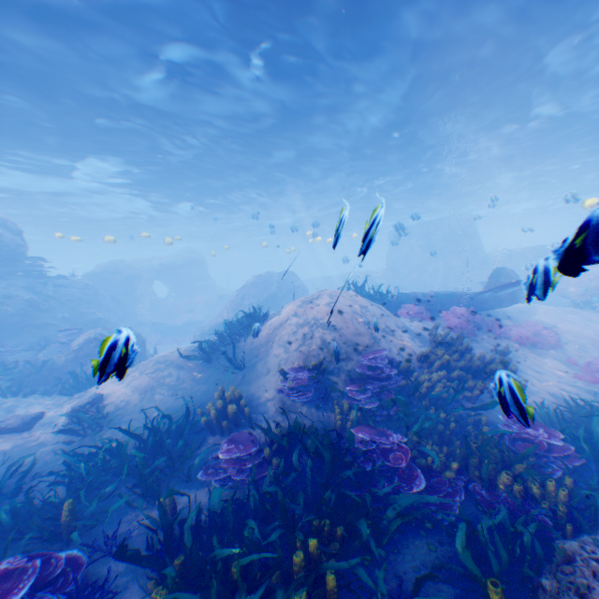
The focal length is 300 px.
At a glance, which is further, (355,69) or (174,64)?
(355,69)

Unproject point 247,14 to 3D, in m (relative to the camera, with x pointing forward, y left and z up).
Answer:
(9.52, 1.65, 9.06)

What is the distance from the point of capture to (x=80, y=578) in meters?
3.94

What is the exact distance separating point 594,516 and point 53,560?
24.1 ft

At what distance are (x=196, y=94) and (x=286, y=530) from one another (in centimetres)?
1569

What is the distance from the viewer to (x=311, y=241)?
2502 centimetres

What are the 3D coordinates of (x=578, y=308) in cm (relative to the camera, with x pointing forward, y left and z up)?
(1769, -1650, -53)

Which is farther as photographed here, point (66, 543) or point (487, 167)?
point (487, 167)

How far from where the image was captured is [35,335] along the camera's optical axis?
16219 millimetres

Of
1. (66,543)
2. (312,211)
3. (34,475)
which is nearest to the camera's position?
(66,543)

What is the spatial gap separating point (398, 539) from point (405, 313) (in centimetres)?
957

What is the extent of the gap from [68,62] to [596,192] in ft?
153

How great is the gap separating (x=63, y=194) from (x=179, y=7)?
20.5 metres

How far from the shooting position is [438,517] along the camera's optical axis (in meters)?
4.84

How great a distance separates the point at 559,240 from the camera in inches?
2894

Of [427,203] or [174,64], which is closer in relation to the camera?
[174,64]

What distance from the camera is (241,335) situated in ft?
37.2

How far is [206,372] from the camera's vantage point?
33.0ft

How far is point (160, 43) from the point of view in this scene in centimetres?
1038

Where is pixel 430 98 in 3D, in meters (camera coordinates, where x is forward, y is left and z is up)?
(14.44, -6.34, 9.68)

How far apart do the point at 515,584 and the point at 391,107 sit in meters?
17.3

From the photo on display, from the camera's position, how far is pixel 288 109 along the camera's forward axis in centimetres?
1452

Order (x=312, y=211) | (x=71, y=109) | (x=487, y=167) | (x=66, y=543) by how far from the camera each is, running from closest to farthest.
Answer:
(x=66, y=543)
(x=71, y=109)
(x=487, y=167)
(x=312, y=211)
